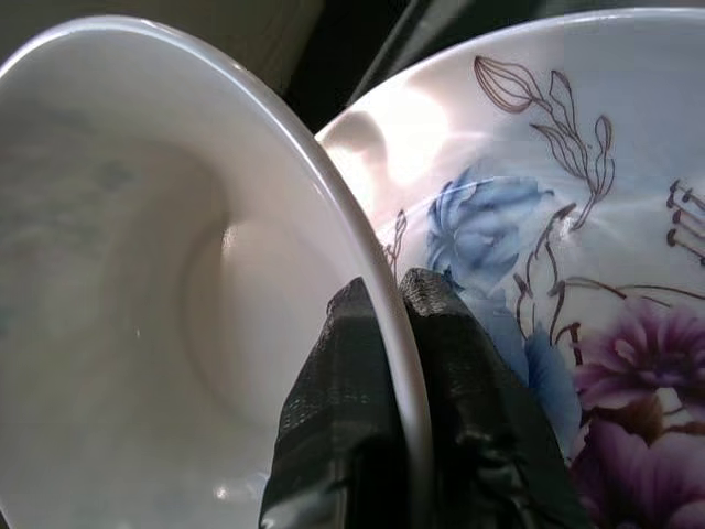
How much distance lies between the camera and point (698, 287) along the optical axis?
0.095 m

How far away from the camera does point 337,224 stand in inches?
2.54

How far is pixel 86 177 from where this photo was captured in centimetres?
11.8

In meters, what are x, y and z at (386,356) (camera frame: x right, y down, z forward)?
(0.005, 0.014, 0.064)

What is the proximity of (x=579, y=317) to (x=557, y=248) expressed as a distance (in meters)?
0.018

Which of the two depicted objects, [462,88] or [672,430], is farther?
[462,88]

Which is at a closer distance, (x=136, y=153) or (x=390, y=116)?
(x=136, y=153)

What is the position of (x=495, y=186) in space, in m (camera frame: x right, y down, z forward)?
(0.041, -0.021, 0.127)

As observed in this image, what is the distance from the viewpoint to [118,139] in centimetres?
10.7

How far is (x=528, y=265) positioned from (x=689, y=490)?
0.057m

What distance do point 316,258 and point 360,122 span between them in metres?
0.071

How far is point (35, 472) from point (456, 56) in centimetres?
17.5

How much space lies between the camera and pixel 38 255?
12.7 cm

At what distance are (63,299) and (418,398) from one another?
0.120 m

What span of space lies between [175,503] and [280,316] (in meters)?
0.068

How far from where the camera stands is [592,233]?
0.361 ft

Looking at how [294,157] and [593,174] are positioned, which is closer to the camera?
[294,157]

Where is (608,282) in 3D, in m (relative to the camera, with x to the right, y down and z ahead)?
(0.061, 0.006, 0.105)

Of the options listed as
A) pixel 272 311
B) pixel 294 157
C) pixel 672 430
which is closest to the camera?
pixel 294 157

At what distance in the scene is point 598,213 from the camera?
4.34 inches

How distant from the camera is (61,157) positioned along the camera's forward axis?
0.361 feet

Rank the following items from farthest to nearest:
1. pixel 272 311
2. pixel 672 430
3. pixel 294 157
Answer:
pixel 272 311 → pixel 672 430 → pixel 294 157

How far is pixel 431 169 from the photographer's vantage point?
0.464ft
